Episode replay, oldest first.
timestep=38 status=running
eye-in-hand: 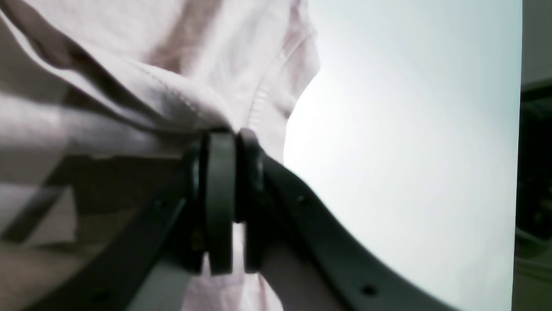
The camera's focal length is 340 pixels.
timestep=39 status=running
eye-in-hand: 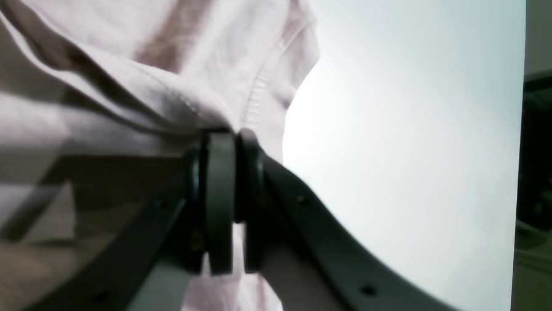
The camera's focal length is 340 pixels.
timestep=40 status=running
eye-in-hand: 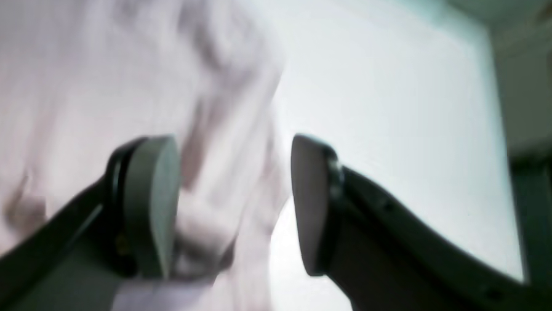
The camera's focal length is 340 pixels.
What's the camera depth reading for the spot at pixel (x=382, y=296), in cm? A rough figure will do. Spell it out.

Seven centimetres.

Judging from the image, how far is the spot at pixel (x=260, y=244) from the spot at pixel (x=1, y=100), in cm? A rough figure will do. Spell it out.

Eighteen centimetres.

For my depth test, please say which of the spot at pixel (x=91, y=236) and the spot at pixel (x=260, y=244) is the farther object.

The spot at pixel (x=260, y=244).

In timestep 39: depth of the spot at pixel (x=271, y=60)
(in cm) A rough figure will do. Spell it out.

Nineteen centimetres.

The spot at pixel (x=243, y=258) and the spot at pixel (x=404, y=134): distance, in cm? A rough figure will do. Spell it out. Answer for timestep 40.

Twenty-three centimetres.

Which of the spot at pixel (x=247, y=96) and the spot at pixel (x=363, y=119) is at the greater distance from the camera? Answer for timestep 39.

The spot at pixel (x=363, y=119).

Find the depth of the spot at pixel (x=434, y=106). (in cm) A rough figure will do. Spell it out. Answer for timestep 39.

Thirty centimetres.

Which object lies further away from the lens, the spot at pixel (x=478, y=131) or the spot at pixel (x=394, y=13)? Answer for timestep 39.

The spot at pixel (x=478, y=131).

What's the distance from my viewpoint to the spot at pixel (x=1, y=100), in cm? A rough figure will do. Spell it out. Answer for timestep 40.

Seventeen centimetres.

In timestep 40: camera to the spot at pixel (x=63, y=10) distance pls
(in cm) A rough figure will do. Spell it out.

Twenty-one centimetres.

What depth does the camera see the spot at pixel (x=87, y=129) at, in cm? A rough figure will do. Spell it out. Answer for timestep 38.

Twelve centimetres.

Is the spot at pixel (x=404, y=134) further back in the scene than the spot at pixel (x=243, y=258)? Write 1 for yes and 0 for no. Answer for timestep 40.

1

